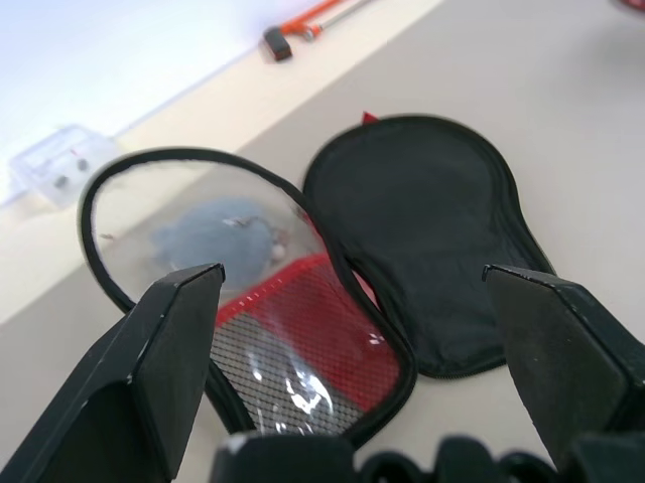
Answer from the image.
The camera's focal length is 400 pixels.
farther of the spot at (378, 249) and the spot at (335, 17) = spot at (335, 17)
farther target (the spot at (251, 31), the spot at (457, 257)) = spot at (251, 31)
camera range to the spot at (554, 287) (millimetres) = 76
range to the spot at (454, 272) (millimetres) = 276
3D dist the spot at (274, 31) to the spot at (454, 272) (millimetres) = 391
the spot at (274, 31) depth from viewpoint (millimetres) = 496
